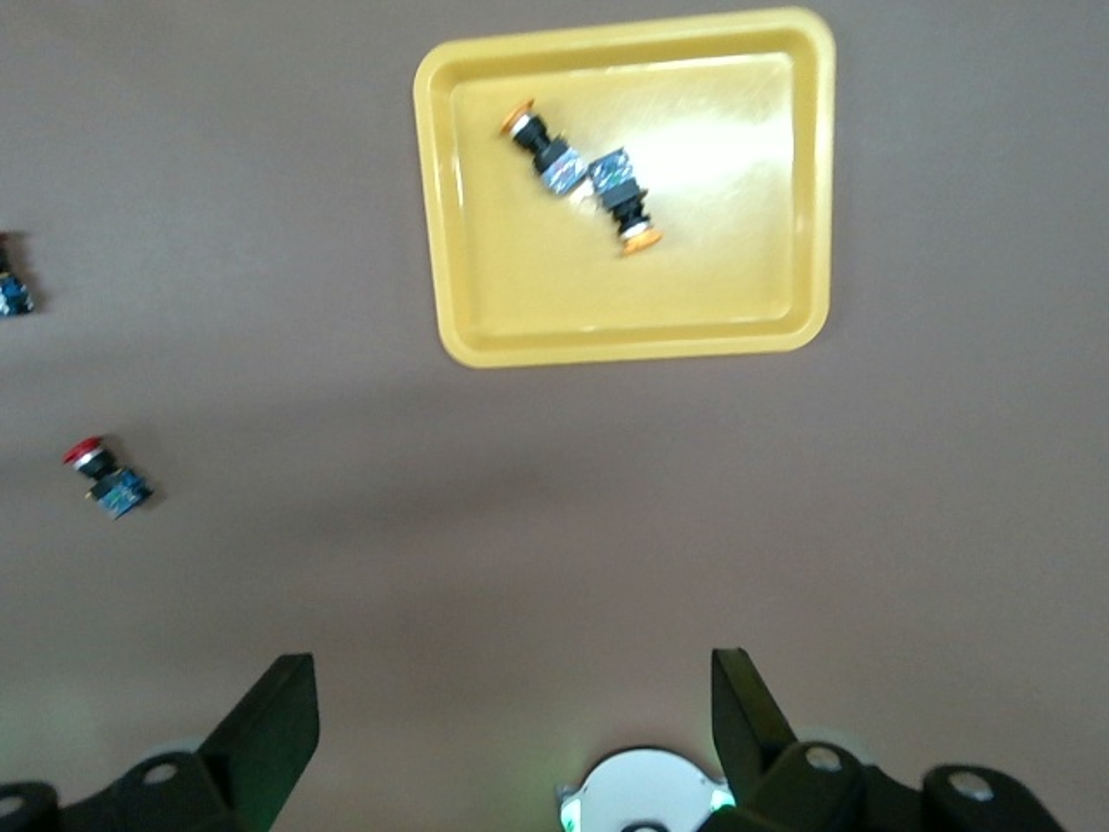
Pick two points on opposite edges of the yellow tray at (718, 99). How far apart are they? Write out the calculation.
True size ≈ 33.1 cm
Edges: (426, 211), (830, 175)
Apparent size = sqrt((830 - 426)^2 + (211 - 175)^2) = 406 px
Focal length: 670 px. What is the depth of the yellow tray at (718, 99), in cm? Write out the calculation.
Distance from the camera = focal length * true size / apparent size = 670 * 33.1 / 406 = 54.6 cm
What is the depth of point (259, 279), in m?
0.615
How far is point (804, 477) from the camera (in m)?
0.621
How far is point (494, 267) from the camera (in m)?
0.597
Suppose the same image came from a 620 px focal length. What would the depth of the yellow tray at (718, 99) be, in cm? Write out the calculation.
Distance from the camera = focal length * true size / apparent size = 620 * 33.1 / 406 = 50.5 cm
